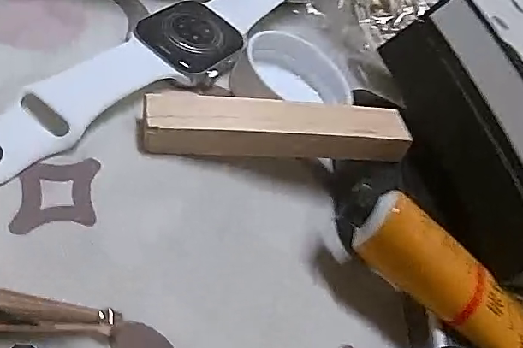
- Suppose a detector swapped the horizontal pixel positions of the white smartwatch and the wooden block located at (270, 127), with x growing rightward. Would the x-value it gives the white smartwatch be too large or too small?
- too large
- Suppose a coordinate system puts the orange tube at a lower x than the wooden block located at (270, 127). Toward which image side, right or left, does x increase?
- left
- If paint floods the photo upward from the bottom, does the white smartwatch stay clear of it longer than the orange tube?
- yes
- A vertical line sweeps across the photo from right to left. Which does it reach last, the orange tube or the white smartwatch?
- the white smartwatch
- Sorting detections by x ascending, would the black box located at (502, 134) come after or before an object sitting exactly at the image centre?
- after
